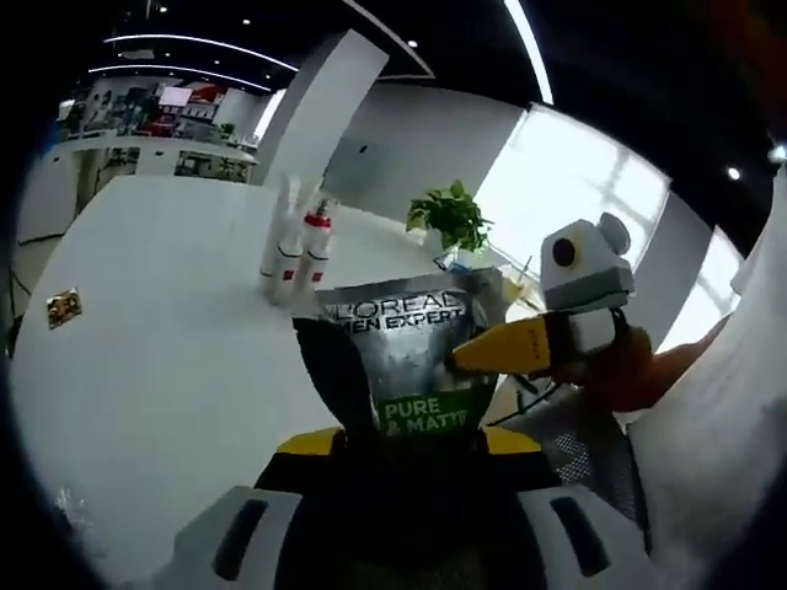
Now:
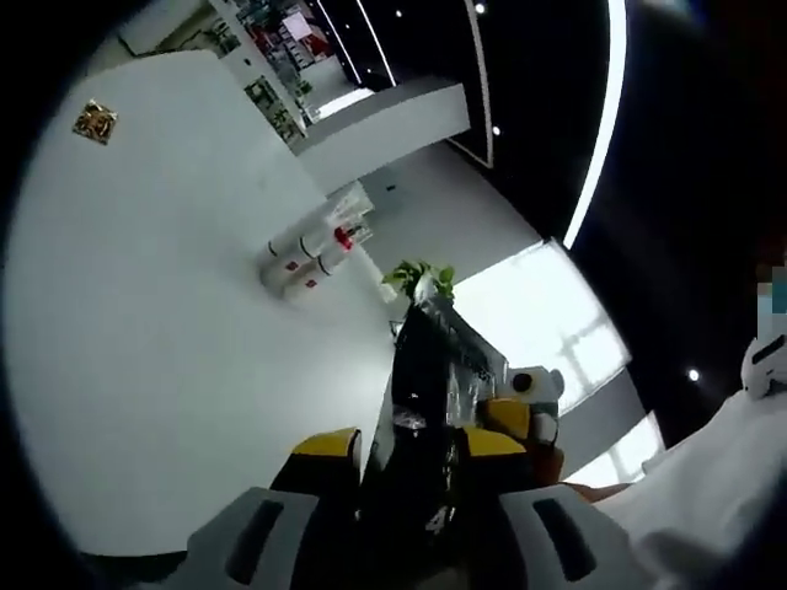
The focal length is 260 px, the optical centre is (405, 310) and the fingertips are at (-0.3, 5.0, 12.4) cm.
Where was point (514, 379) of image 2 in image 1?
[554, 250]
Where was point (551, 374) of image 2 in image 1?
[598, 225]
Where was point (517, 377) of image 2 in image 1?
[556, 247]
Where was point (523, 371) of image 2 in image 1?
[561, 236]
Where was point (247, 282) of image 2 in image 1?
[261, 311]
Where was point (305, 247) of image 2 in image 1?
[285, 251]
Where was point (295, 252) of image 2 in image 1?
[283, 261]
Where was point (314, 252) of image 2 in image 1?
[296, 250]
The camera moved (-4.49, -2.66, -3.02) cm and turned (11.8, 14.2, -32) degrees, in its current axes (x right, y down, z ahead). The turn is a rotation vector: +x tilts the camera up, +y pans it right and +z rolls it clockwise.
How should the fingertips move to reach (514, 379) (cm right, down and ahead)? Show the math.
Match in image 1: (554, 250)
Lens distortion: too large to triangulate
Depth ≈ 26.1 cm
Right of the camera ≈ 12.0 cm
Down from the camera ≈ 7.6 cm
From the fingertips = (right, down, depth) - fingertips = (12.0, 7.6, 26.1) - (-0.3, 5.0, 12.4) = (12.3, 2.6, 13.7) cm
Is that point where the fingertips would close? no
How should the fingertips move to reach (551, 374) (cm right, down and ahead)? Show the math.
Match in image 1: (598, 225)
Lens distortion: too large to triangulate
Depth ≈ 26.2 cm
Right of the camera ≈ 17.0 cm
Down from the camera ≈ 7.4 cm
From the fingertips = (right, down, depth) - fingertips = (17.0, 7.4, 26.2) - (-0.3, 5.0, 12.4) = (17.3, 2.4, 13.8) cm
Is that point where the fingertips would close? no
